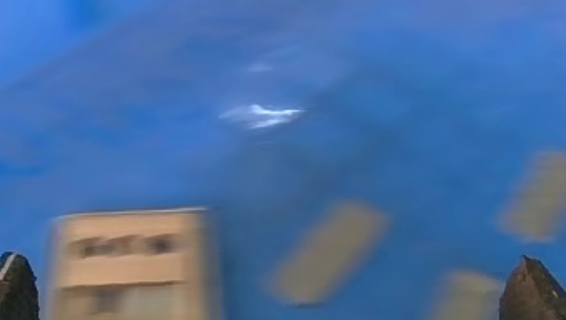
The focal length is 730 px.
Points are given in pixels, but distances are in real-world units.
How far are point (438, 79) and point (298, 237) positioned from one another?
10.1cm

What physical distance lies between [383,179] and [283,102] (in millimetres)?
53

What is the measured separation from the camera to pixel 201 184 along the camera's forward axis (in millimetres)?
245

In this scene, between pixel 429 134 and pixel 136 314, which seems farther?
pixel 429 134

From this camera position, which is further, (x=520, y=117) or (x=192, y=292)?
(x=520, y=117)

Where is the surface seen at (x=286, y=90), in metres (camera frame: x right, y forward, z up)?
(0.001, 0.283, 0.026)

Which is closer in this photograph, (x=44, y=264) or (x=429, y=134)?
(x=44, y=264)

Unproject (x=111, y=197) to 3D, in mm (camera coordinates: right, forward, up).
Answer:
(-57, 238, -13)

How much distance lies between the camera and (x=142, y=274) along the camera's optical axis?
0.667ft

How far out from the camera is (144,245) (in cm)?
21.2

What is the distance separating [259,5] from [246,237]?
13.5cm

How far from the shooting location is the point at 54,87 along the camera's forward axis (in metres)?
0.280

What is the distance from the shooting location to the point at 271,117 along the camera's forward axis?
0.272 metres

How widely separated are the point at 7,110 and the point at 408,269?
0.518 ft

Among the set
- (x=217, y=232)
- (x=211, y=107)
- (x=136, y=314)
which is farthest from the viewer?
(x=211, y=107)

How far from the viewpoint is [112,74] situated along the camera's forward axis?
0.288m

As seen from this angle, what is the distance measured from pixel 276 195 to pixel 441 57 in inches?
4.12

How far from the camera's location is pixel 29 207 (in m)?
0.234

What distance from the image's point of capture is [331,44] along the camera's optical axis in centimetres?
30.8

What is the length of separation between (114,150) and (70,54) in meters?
0.063

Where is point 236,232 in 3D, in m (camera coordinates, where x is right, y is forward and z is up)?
(-0.015, 0.229, -0.023)

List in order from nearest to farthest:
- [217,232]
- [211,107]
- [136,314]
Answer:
[136,314], [217,232], [211,107]

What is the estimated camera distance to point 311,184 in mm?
247
